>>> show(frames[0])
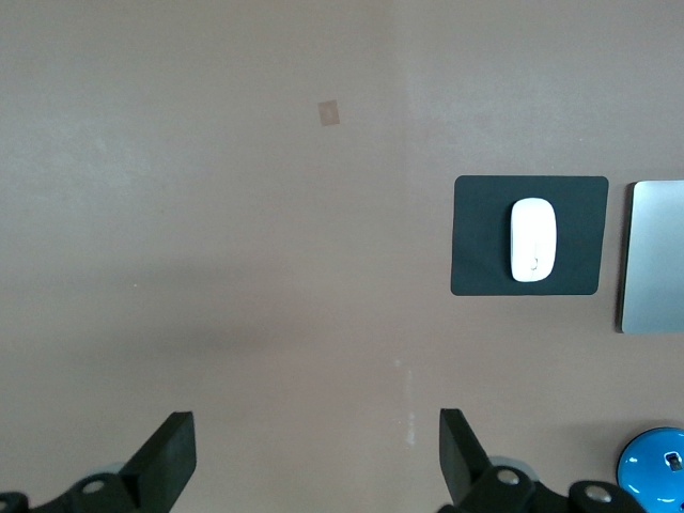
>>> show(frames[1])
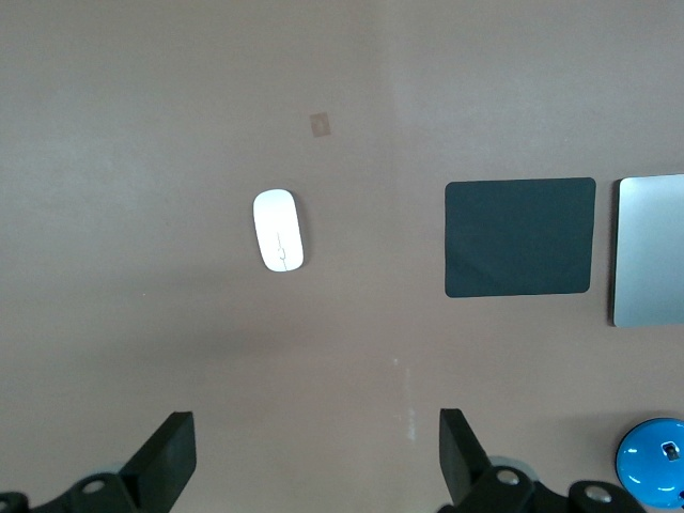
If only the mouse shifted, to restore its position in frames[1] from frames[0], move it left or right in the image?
left

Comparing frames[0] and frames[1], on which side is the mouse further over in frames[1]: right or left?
left

